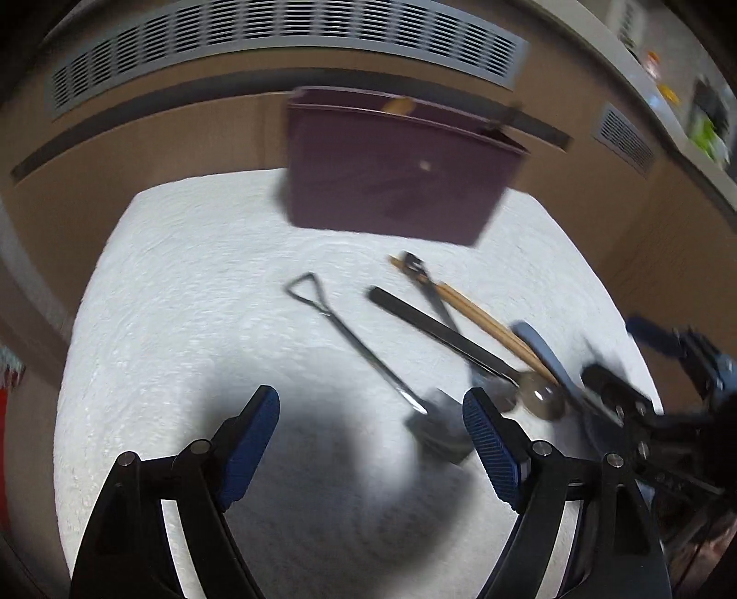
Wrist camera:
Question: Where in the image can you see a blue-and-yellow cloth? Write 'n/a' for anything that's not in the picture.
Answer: n/a

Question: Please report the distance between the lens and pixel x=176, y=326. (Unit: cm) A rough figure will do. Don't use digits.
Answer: Fifteen centimetres

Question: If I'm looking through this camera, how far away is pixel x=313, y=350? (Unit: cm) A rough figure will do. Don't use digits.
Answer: Sixteen centimetres

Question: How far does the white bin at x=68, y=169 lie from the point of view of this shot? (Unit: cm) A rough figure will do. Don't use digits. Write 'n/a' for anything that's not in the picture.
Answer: n/a

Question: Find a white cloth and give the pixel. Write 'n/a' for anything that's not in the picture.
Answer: x=184, y=286

